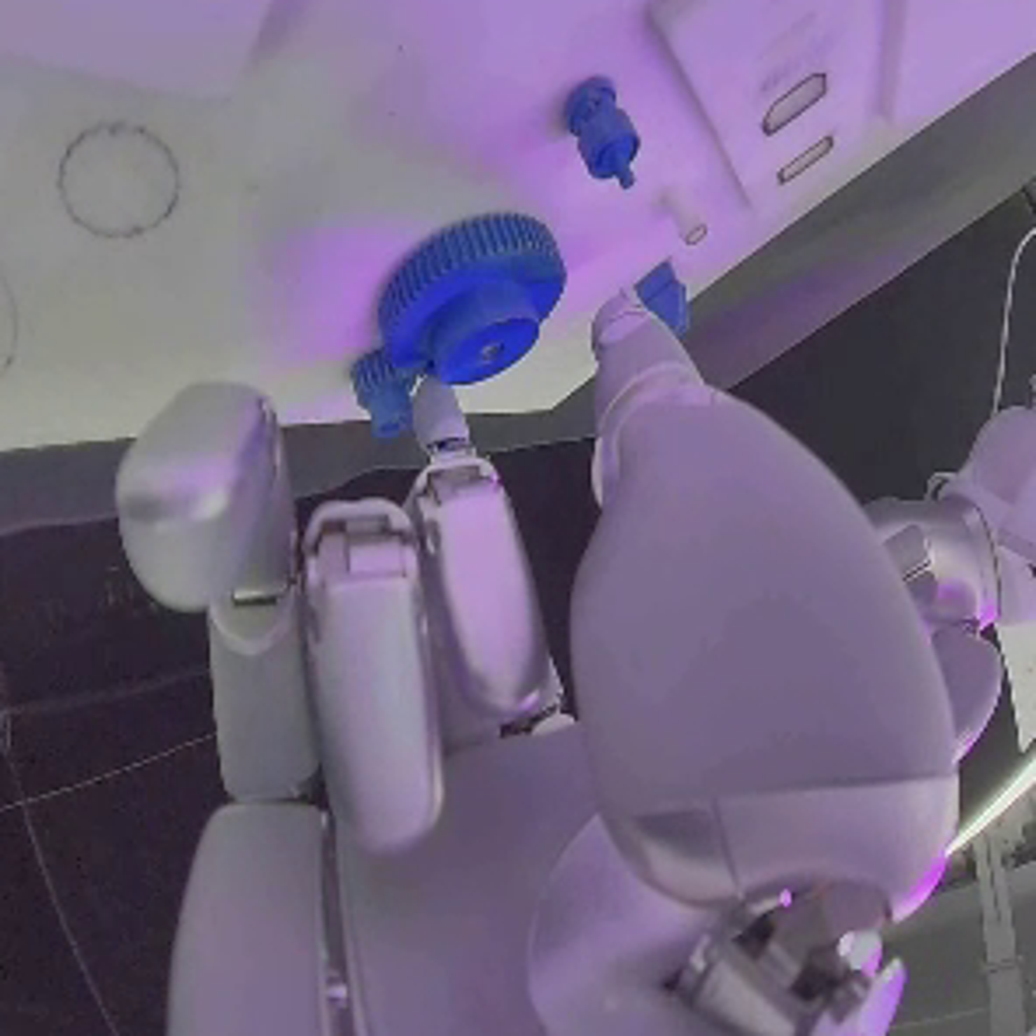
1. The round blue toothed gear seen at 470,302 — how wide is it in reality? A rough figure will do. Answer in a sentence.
To grasp the round blue toothed gear seen at 470,302, the gripper must open about 56 millimeters.
